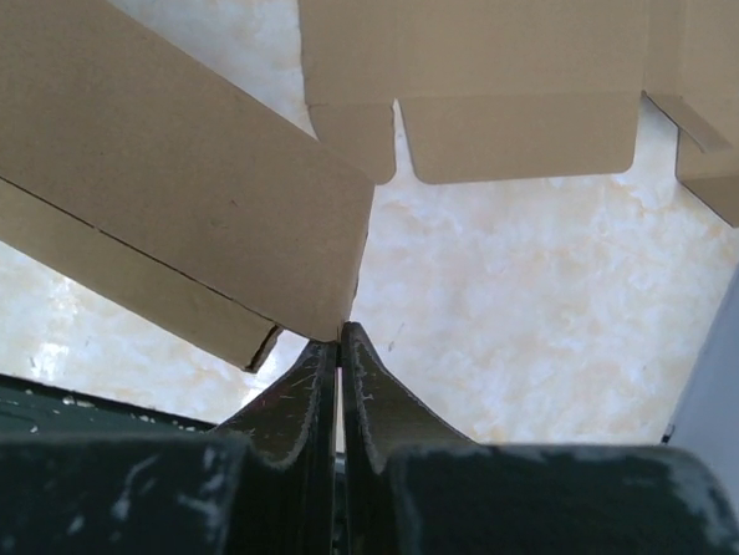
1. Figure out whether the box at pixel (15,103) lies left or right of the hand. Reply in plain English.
Relative to my fingers, the box at pixel (15,103) is on my left.
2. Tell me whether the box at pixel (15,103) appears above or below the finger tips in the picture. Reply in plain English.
In the picture, the box at pixel (15,103) is above the finger tips.
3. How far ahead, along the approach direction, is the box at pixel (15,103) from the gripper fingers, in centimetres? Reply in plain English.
Counting only the direction the gripper points, the box at pixel (15,103) is ahead of the jaw tips by 2.3 centimetres.
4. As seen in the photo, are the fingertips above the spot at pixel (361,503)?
Yes.
